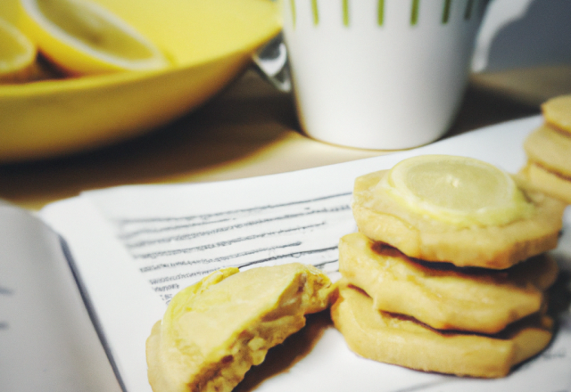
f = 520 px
[request] Is the stack of cookies at x=447, y=267 less than 4 inches from the camera?
[reply] nope
[request] Report the depth value at the point at x=378, y=324. Measure in inches. Digits only.
[reply] 6.0
[request] Is the point at x=509, y=242 in front of the point at x=310, y=335, as seen from the camera?
[reply] yep
[request] Tell me how far into the scene the point at x=384, y=192 sits, measured from the camera. Measure in inches. Digits only.
[reply] 6.2
[request] Judging from the image, how far is the point at x=509, y=242 from the stack of cookies at x=447, y=267 (inches)? Digits only.
[reply] 0.8
